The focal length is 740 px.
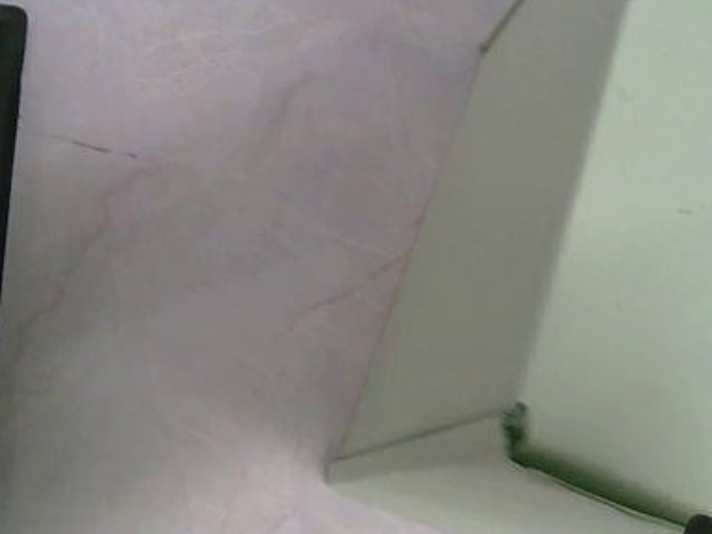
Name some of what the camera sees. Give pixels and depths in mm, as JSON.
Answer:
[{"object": "paper box", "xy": [679, 202], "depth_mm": 119}]

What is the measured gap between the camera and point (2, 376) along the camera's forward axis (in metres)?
0.174

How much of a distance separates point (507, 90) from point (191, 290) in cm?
9.7

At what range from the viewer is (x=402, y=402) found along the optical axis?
0.157 m

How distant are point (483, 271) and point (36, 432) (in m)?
0.113

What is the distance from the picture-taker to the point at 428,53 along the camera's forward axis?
0.240m

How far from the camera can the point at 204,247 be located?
19.9cm

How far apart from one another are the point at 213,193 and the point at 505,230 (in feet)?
0.308

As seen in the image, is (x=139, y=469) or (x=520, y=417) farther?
(x=139, y=469)

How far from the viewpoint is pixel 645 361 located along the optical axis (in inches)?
4.24

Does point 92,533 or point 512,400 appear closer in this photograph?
point 512,400

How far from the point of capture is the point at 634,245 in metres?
0.114

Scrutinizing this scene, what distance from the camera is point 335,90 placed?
0.741 feet

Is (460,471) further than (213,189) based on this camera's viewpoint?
No

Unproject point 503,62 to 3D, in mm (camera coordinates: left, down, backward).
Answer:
(-41, -57, -210)

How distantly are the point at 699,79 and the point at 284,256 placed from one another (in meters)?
0.113

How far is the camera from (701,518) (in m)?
0.091

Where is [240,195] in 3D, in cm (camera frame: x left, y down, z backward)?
(3.3, -2.0, -20.7)
